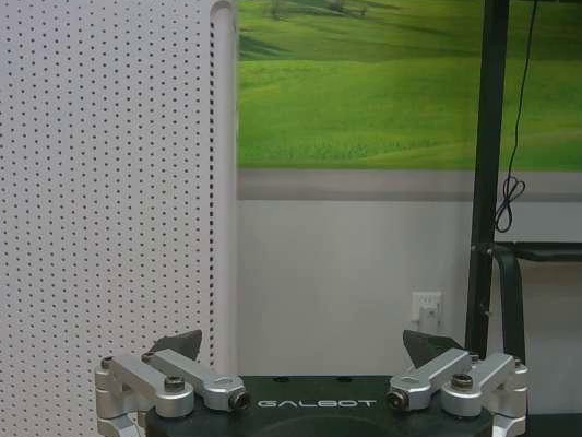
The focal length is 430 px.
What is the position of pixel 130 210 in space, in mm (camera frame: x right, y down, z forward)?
(-238, -12, 632)

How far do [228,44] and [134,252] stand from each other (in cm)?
34.1

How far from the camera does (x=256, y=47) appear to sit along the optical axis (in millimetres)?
1141

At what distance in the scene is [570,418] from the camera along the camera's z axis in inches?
46.47

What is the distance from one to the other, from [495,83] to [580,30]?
372 millimetres

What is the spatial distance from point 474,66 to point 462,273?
0.561 m

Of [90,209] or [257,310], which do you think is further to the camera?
[257,310]

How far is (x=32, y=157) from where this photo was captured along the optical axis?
0.619 metres

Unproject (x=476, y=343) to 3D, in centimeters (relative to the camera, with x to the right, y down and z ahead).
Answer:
(47.0, 31.7, 108.0)

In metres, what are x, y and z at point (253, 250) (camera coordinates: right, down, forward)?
(-0.101, 0.089, 1.169)

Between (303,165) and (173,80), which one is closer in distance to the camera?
(173,80)

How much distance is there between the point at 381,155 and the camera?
1.174 m

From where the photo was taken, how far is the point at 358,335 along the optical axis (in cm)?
119.8

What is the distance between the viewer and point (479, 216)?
1.061 m

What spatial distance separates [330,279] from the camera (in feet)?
3.887

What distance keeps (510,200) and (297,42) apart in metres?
0.697

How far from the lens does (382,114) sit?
116.8 centimetres

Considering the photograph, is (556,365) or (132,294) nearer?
(132,294)

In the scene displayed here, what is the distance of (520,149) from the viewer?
1.192 metres

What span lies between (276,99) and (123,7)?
0.570m

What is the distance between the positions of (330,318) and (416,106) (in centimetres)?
62.1
